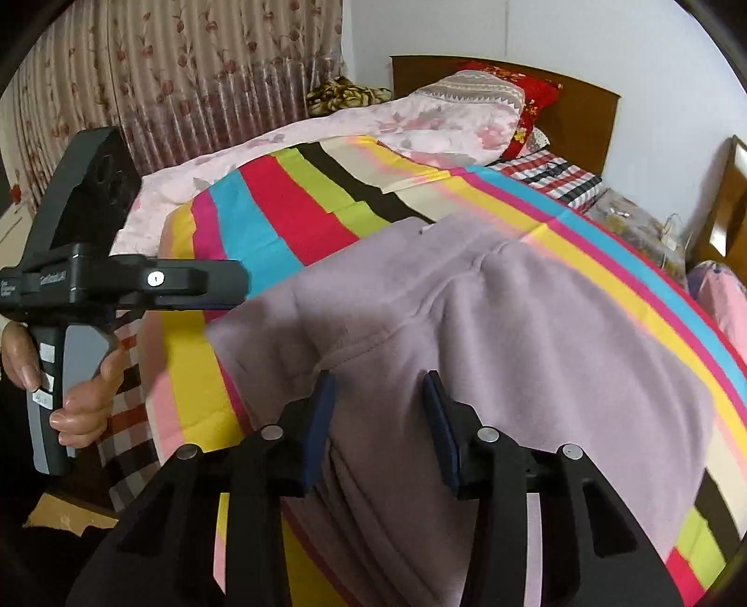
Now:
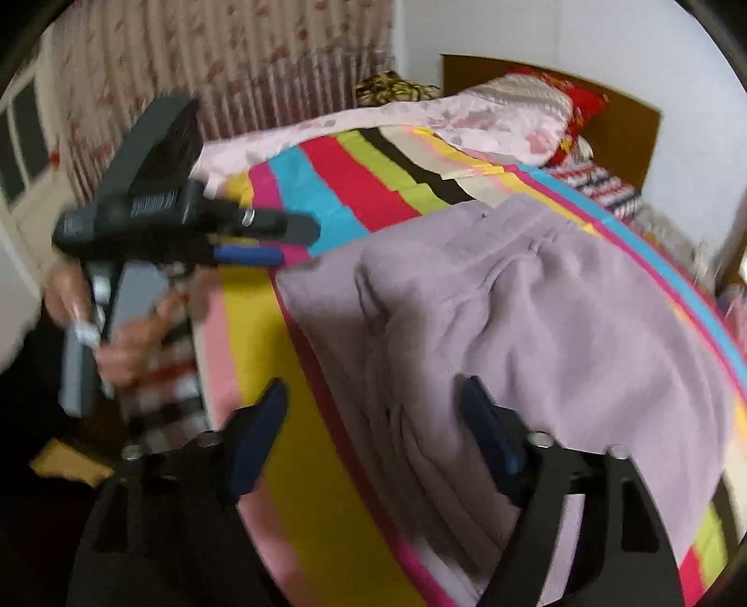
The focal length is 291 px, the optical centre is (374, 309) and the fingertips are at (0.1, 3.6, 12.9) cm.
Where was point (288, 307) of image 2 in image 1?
[221, 358]
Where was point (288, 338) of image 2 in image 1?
[225, 390]
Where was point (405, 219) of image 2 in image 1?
[340, 246]
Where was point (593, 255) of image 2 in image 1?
[541, 267]
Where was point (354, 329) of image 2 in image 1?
[285, 377]
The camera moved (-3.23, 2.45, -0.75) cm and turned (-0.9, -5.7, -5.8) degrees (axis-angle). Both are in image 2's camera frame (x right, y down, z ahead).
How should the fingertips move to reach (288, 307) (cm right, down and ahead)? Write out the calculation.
Same point in image 1: (221, 358)
Lens distortion: too large to triangulate
Estimated depth ≈ 21.3 cm
Right of the camera ≈ -6.5 cm
Down from the camera ≈ -0.2 cm
From the fingertips = (right, down, depth) - fingertips = (-6.5, -0.2, 21.3) - (0.1, 3.6, 12.9) = (-6.6, -3.8, 8.4) cm
Between the fingers? no
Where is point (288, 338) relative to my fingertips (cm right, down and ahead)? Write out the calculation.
Same point in image 1: (225, 390)
Lens distortion: too large to triangulate
Estimated depth ≈ 20.2 cm
Right of the camera ≈ -6.2 cm
Down from the camera ≈ 2.1 cm
From the fingertips = (right, down, depth) - fingertips = (-6.2, 2.1, 20.2) - (0.1, 3.6, 12.9) = (-6.3, -1.5, 7.3) cm
Between the fingers? no
